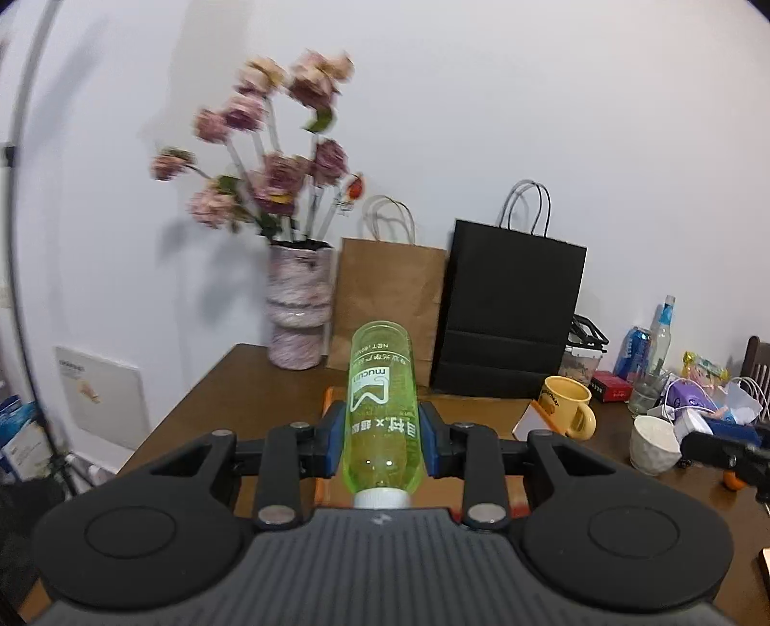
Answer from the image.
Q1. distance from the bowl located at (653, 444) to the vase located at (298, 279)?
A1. About 67.6 cm

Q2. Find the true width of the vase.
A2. About 12.1 cm

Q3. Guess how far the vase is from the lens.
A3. About 62.6 cm

